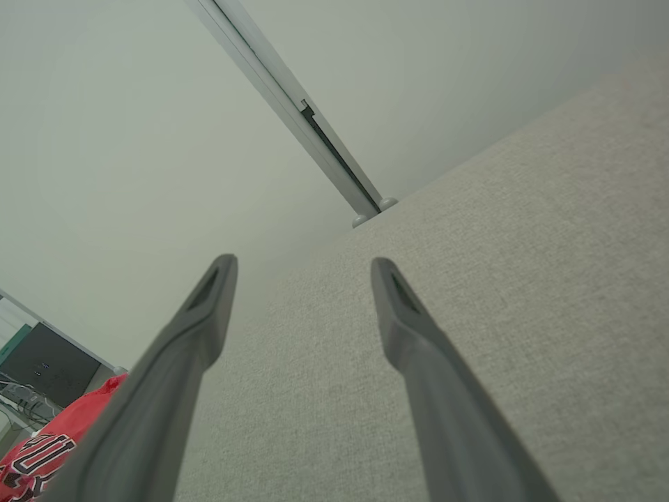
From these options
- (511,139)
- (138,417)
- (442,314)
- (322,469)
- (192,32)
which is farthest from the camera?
(192,32)

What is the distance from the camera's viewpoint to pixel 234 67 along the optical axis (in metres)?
0.588

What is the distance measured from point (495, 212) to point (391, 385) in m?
0.168

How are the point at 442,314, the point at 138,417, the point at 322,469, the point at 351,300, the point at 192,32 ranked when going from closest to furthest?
the point at 138,417
the point at 322,469
the point at 442,314
the point at 351,300
the point at 192,32

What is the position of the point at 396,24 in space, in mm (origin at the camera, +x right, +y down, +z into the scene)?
(100, -367, 548)

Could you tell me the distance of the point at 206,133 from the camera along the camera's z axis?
2.141 feet

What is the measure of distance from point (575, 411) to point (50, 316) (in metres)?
1.284

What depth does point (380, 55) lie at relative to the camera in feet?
1.887

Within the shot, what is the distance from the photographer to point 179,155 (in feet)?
2.226

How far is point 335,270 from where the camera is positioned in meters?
0.387

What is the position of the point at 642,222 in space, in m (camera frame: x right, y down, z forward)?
(0.182, -0.017, 0.209)

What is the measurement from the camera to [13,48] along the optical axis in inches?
22.38

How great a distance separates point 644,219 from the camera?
208 mm

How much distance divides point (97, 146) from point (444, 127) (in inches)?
27.51

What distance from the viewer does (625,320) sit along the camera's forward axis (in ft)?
0.578

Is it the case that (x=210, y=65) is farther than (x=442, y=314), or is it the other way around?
(x=210, y=65)

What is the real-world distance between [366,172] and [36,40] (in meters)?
0.669

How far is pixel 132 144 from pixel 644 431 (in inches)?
31.98

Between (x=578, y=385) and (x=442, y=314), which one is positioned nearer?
(x=578, y=385)

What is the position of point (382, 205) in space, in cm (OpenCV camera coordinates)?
(10.1, -9.7, 72.3)

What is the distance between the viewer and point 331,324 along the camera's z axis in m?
0.313

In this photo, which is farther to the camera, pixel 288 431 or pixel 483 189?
pixel 483 189

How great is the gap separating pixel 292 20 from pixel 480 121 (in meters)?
0.374
